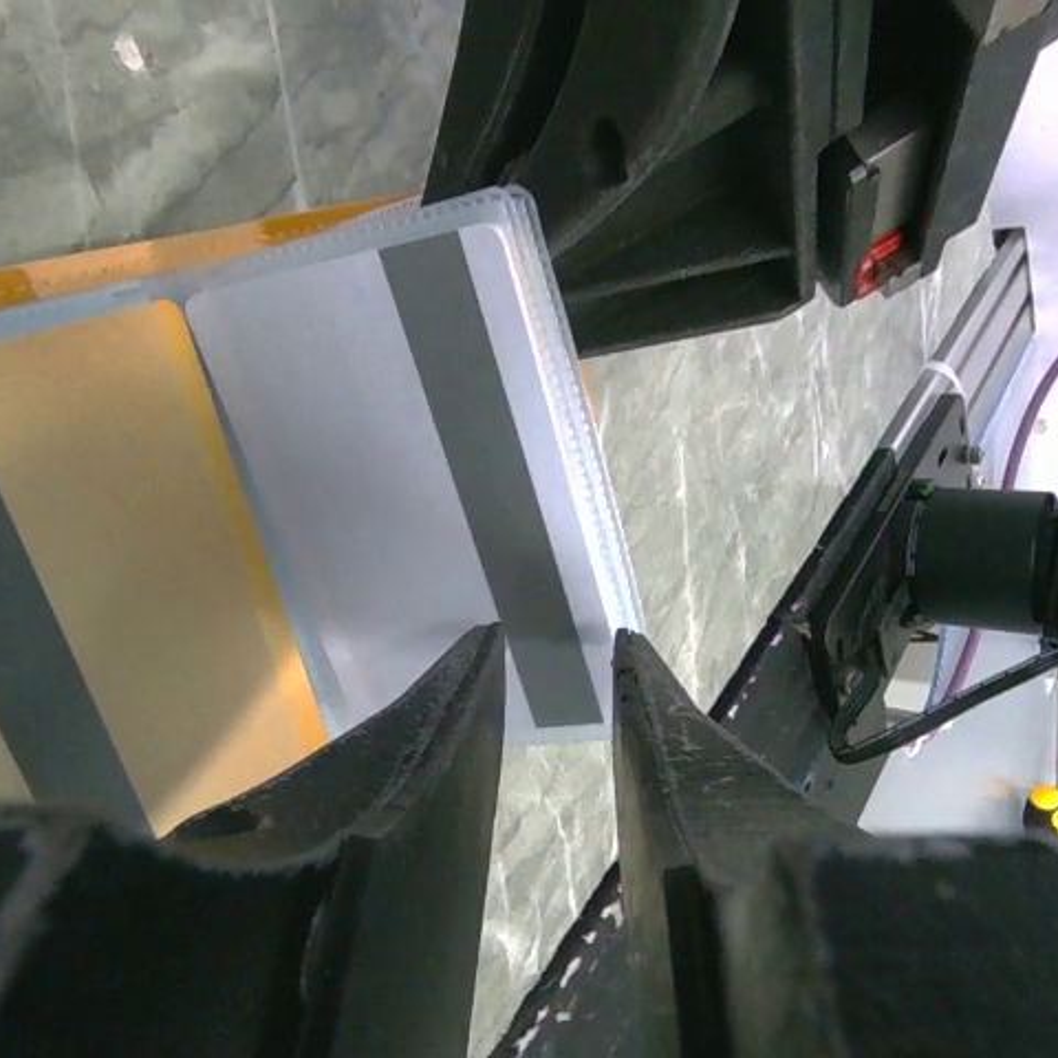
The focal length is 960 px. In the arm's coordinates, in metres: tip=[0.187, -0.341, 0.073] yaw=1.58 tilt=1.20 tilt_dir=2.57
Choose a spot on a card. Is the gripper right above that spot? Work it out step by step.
Card: at (18, 461)
Going straight down, the gripper lands at: (400, 632)
Offset right in the image: about -0.060 m
Offset up in the image: about 0.027 m
Image right, in the arm's axes = (cos(yaw), sin(yaw)) = (cos(1.58), sin(1.58)) = (-0.009, 1.000)
Image up, in the arm's axes = (-sin(yaw), cos(yaw)) = (-1.000, -0.009)
Move = offset right * image right + offset up * image up = -0.060 * (-0.009, 1.000) + 0.027 * (-1.000, -0.009) = (-0.026, -0.060) m
Target = tip + move = (0.187, -0.341) + (-0.026, -0.060) = (0.161, -0.401) m
Length of the move = sqrt((-0.026)^2 + (-0.060)^2) = 0.065 m
Lined up (within 0.02 m)? 0.065 >= 0.02, so no
